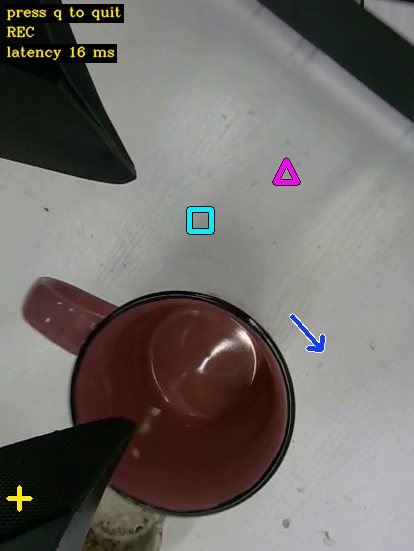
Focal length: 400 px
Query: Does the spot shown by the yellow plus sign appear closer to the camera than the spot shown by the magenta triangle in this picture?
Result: Yes.
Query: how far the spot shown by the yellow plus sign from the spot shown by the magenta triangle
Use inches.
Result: Best guess: 9.2in.
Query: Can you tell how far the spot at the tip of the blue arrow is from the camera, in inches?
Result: It's roughly 10.1in from the lens.
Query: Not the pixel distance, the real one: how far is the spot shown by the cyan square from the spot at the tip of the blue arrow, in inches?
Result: Looks like 4.5in.
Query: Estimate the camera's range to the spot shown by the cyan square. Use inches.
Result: Close to 10.5in.
